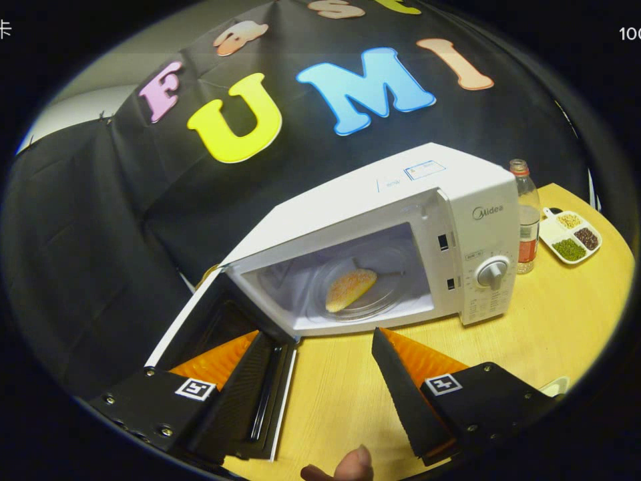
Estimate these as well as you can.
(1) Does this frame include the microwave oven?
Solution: Yes
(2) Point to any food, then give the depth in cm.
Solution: <349, 287>, 40.2 centimeters
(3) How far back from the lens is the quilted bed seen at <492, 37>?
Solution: I can't answer that: there isn't a quilted bed in the photo.
